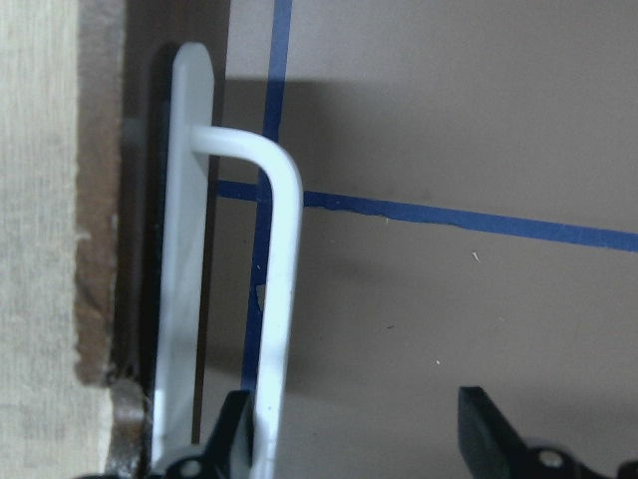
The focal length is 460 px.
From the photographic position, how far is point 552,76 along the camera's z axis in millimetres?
234

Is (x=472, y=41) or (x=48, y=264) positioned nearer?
(x=48, y=264)

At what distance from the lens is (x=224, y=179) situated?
26.9 centimetres

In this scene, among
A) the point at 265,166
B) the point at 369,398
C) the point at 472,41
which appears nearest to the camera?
the point at 265,166

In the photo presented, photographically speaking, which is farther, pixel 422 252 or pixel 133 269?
pixel 422 252

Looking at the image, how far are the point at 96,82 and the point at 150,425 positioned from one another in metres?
0.085

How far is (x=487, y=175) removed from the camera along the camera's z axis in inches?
9.66

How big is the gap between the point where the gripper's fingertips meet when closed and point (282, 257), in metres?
0.068

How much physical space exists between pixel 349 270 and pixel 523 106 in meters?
0.126

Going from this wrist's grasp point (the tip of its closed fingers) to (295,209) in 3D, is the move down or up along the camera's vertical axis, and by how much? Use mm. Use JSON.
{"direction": "up", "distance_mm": 66}

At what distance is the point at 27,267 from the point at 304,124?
15.2 cm

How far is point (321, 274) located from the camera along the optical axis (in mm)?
267

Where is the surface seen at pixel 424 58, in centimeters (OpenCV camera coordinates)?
(5.4, -9.6, 24.3)

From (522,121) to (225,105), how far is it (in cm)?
16.1

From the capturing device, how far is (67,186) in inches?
6.44

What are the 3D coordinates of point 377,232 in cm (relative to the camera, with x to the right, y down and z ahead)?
(3.2, -0.5, 25.9)

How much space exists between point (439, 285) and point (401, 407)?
76mm

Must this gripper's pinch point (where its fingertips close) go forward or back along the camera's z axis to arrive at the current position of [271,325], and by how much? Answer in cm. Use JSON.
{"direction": "back", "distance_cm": 3.2}

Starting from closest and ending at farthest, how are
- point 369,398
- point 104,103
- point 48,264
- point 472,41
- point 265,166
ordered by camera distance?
point 104,103
point 265,166
point 48,264
point 472,41
point 369,398

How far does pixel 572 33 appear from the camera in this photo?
23.0 cm

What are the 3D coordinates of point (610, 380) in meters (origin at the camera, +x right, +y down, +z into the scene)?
(0.156, 0.075, 0.248)

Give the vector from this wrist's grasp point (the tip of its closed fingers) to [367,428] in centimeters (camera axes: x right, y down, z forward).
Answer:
(1.6, 5.3, 11.4)

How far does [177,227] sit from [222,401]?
20.1 cm

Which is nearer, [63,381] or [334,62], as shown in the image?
[63,381]

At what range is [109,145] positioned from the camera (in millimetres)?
94

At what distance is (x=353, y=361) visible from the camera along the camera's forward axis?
271mm

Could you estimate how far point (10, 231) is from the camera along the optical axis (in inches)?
6.56
